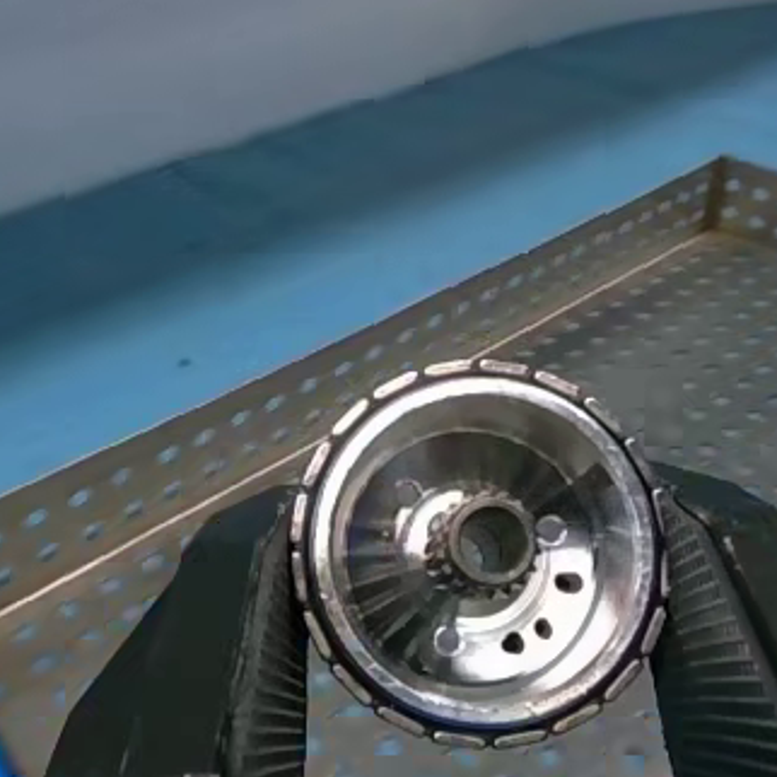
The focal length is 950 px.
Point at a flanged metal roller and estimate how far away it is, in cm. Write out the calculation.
Position in the image: (478, 548)
Edge pixels: (440, 364), (513, 743)
Apparent size = √((513 − 440)² + (743 − 364)²) = 386 px
Actual size ≈ 3.5 cm
Depth = focal length × actual size / apparent size = 950 × 3.5 / 386 = 8.6 cm
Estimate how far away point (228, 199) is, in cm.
54.3
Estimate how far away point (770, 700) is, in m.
0.063
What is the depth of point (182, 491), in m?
0.322
